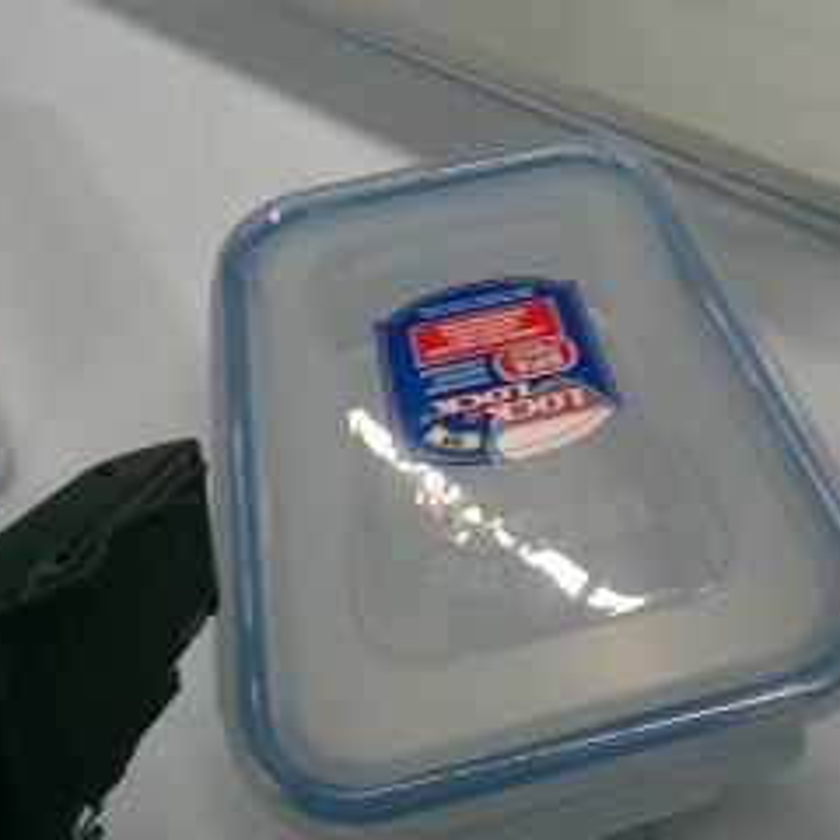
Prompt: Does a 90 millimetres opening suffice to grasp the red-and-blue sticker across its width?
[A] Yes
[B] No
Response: A

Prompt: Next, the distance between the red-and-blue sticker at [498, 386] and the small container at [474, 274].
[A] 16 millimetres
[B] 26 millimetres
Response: B

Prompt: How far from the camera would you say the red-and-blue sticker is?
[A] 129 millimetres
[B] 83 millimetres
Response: A

